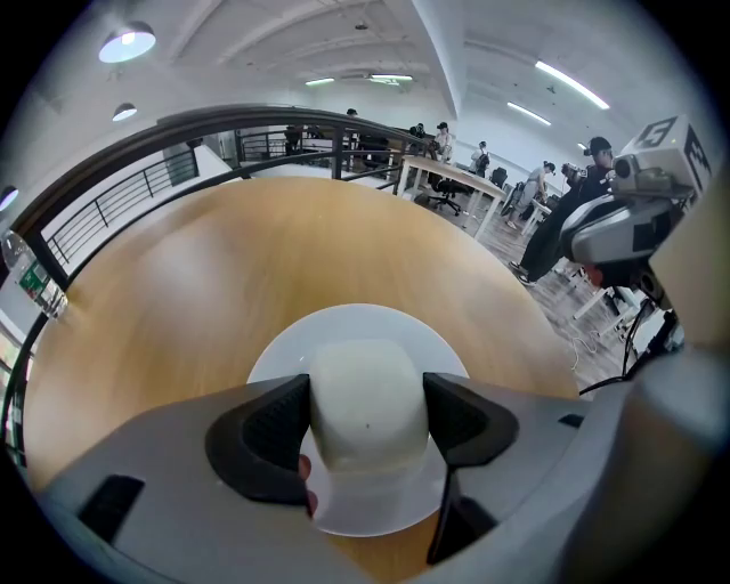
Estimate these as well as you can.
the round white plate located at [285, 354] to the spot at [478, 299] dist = 202 millimetres.
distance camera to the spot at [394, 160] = 3186 millimetres.
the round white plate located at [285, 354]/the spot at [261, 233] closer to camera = The round white plate located at [285, 354].
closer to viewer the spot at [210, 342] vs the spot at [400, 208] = The spot at [210, 342].
